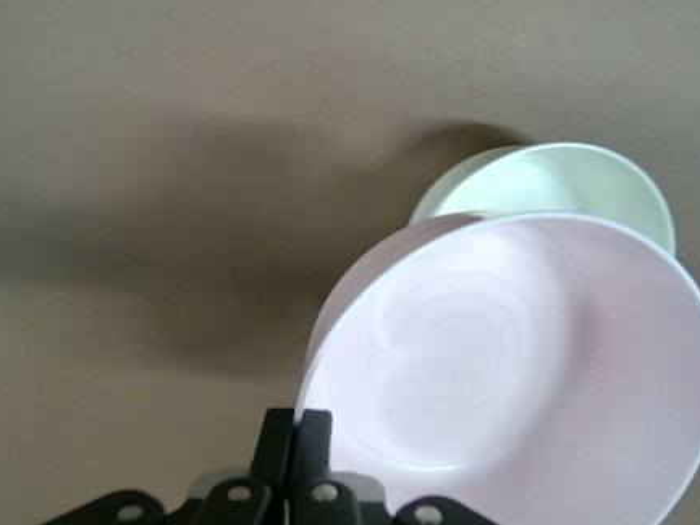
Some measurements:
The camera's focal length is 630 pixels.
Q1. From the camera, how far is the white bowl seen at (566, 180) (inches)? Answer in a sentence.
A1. The range from the camera to the white bowl seen at (566, 180) is 10.7 inches.

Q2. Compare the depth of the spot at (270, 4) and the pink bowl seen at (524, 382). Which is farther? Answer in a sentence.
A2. As for the spot at (270, 4) and the pink bowl seen at (524, 382), the farther away is the spot at (270, 4).

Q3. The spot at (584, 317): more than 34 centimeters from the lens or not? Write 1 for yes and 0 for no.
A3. 0

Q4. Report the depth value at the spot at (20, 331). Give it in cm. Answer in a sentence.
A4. From where the picture was taken, the spot at (20, 331) is about 26.5 centimeters away.

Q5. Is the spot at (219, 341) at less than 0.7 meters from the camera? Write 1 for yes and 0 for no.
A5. 1

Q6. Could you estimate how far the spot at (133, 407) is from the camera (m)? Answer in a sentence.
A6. The spot at (133, 407) appears at a camera distance of 0.287 meters.

